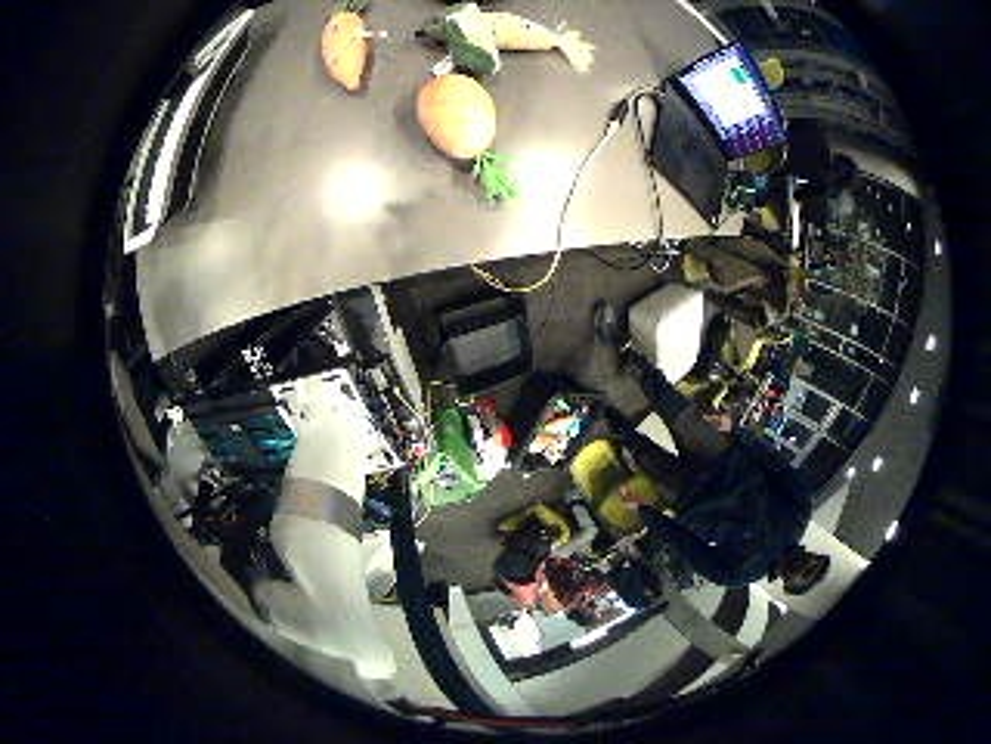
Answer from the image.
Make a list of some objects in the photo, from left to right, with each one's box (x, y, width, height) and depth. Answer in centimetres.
- green bag: [415, 406, 71, 102], 89.0 cm
- orange carrot plush toy: [415, 74, 102, 128], 19.0 cm
- yellow chair: [570, 440, 96, 96], 166.3 cm

